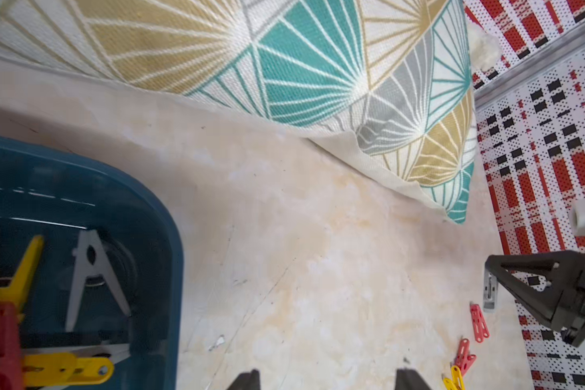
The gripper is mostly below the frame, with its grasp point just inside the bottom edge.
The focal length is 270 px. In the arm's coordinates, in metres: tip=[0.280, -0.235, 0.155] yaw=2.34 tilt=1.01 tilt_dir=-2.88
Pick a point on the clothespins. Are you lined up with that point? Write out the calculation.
Clothespins: pixel (62, 369)
Going straight down, the gripper lands at: (207, 362)
Error right in the image ≈ -0.079 m
Error up in the image ≈ 0.002 m
Image right, in the arm's axes = (cos(yaw), sin(yaw)) = (cos(2.34), sin(2.34)) = (-0.696, 0.718)
Image up, in the arm's axes = (-sin(yaw), cos(yaw)) = (-0.718, -0.696)
Move = error right × image right + error up × image up = -0.079 × (-0.696, 0.718) + 0.002 × (-0.718, -0.696) = (0.054, -0.058) m
Target = tip + move = (0.280, -0.235) + (0.054, -0.058) = (0.334, -0.293) m
Length of the move = √(0.054² + (-0.058)²) = 0.079 m
Lined up (within 0.02 m)? 0.079 ≥ 0.02, so no
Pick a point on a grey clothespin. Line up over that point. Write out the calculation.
Grey clothespin: pixel (490, 291)
Going straight down, the gripper lands at: (207, 362)
Error right in the image ≈ 0.280 m
Error up in the image ≈ 0.064 m
Image right, in the arm's axes = (cos(yaw), sin(yaw)) = (cos(2.34), sin(2.34)) = (-0.696, 0.718)
Image up, in the arm's axes = (-sin(yaw), cos(yaw)) = (-0.718, -0.696)
Move = error right × image right + error up × image up = 0.280 × (-0.696, 0.718) + 0.064 × (-0.718, -0.696) = (-0.241, 0.156) m
Target = tip + move = (0.280, -0.235) + (-0.241, 0.156) = (0.039, -0.079) m
Length of the move = √((-0.241)² + 0.156²) = 0.287 m
Already lined up (within 0.02 m)? 0.287 ≥ 0.02, so no
